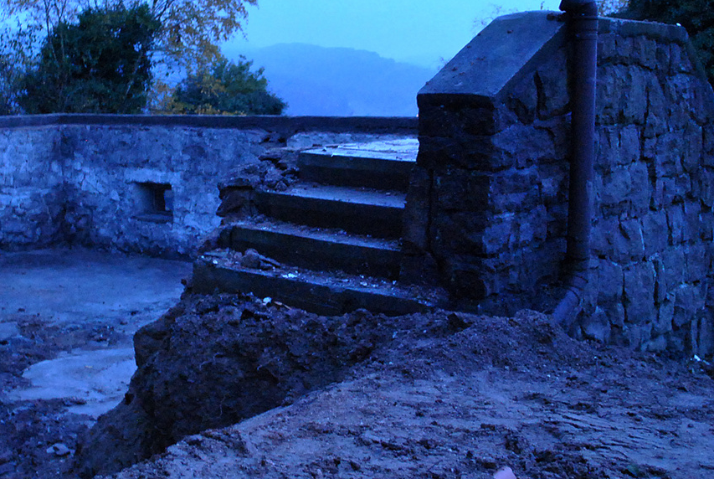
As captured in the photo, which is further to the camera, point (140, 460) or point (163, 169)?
point (163, 169)

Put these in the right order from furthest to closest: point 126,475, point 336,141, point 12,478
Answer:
point 336,141 > point 12,478 > point 126,475

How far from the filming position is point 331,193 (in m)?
4.90

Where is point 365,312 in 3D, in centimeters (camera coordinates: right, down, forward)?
(3, 32, 389)

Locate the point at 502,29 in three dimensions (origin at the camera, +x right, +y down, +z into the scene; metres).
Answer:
(0.71, -1.04, 4.34)

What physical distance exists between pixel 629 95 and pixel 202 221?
6.22m

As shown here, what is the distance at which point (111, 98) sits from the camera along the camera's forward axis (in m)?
15.2

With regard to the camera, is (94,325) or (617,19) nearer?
(617,19)

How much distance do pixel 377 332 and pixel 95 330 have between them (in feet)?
15.2

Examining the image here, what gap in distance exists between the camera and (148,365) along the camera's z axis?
4.28 metres

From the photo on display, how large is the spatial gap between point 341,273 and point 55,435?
86.4 inches

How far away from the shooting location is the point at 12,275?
9.58 metres

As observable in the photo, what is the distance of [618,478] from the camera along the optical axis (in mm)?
2381

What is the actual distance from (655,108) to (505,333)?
2.31 m

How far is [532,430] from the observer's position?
8.97 ft

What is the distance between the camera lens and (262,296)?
14.2ft

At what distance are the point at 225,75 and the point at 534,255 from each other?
696 inches

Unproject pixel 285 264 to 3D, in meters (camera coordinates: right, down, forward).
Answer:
(-0.39, 0.13, 4.55)

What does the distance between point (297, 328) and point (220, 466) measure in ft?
4.55

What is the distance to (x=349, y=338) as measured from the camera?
3.72 meters

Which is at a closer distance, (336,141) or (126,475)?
(126,475)

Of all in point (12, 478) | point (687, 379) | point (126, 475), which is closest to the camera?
point (126, 475)

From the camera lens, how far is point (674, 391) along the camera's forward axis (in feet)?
10.9
